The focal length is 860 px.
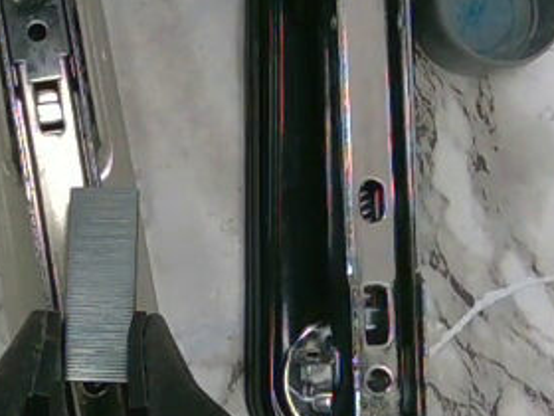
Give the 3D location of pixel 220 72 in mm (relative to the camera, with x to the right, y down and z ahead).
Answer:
(-14, -32, 207)

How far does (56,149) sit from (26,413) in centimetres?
8.9

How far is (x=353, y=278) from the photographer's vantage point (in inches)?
7.19

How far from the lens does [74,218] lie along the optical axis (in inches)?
5.84

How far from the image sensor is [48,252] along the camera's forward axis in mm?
172

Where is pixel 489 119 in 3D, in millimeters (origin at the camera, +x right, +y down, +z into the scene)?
(51, -22, 222)

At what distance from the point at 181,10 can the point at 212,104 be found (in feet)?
0.077

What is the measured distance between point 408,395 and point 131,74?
95mm

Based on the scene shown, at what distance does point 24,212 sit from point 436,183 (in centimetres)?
10.0

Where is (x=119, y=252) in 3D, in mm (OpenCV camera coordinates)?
(-28, 8, 148)

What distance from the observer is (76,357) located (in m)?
0.140

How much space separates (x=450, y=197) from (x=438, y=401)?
50mm

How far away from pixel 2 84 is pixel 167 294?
6.4 cm

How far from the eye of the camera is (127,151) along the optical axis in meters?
0.197

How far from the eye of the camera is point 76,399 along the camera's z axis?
0.170m

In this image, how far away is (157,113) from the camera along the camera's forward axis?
20.3 centimetres

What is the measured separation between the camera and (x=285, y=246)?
0.196 metres

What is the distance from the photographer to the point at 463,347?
0.220 metres
